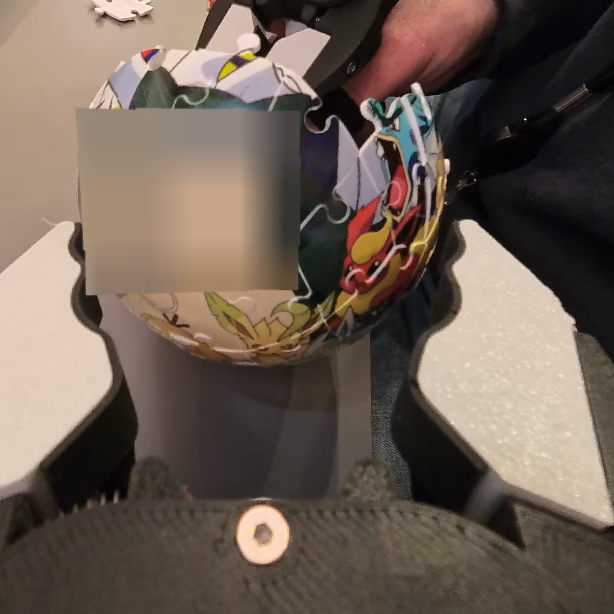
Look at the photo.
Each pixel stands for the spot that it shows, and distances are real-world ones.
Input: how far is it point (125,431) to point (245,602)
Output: I get 3.8 cm.
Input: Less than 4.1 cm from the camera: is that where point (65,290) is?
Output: No
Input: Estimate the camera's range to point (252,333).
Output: 11.6 cm from the camera.
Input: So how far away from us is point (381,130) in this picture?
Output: About 10.5 cm from the camera.
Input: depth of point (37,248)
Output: The camera is 9.8 cm from point (37,248).
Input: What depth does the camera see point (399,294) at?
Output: Approximately 13.0 cm.
